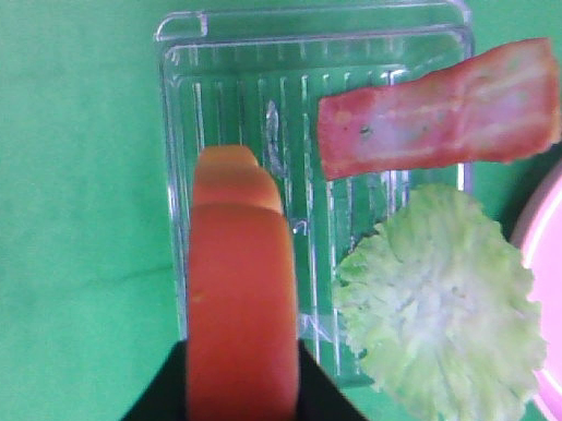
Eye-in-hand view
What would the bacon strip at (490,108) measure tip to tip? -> The longest measurement of the bacon strip at (490,108) is around 0.108 m.
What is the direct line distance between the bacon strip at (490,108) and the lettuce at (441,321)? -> From the bacon strip at (490,108) to the lettuce at (441,321) it is 0.103 m.
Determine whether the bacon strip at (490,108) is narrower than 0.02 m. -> no
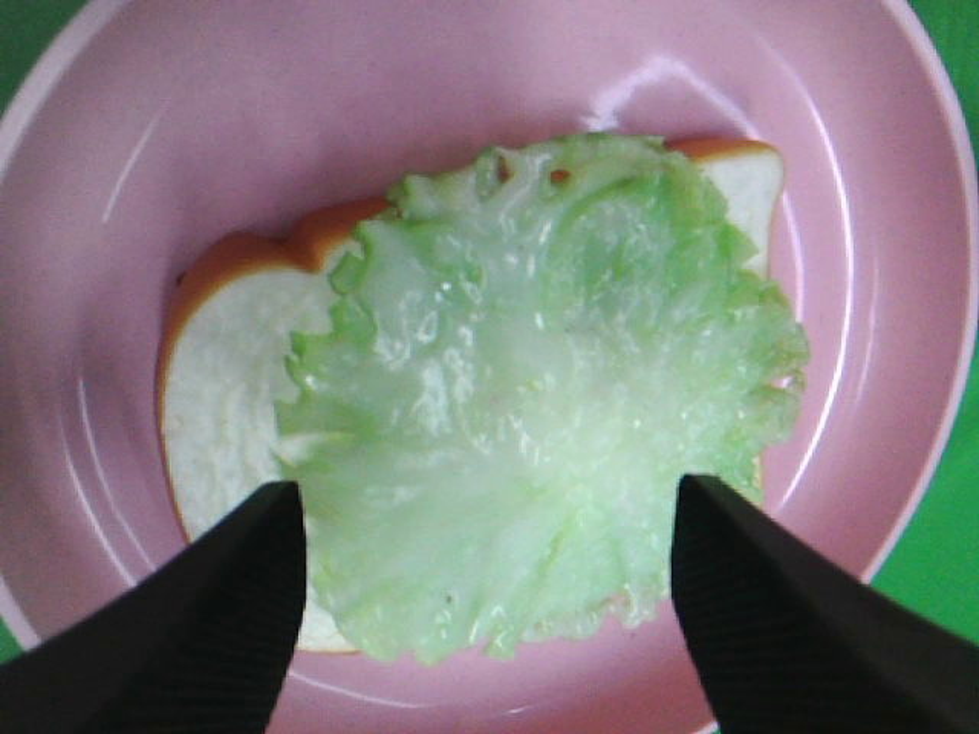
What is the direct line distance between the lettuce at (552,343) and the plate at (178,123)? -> From the lettuce at (552,343) to the plate at (178,123) it is 0.079 m.
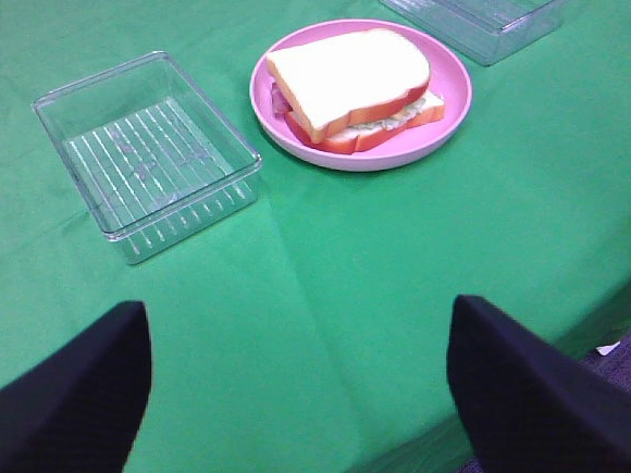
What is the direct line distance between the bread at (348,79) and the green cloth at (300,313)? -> From the bread at (348,79) to the green cloth at (300,313) it is 0.220 m.
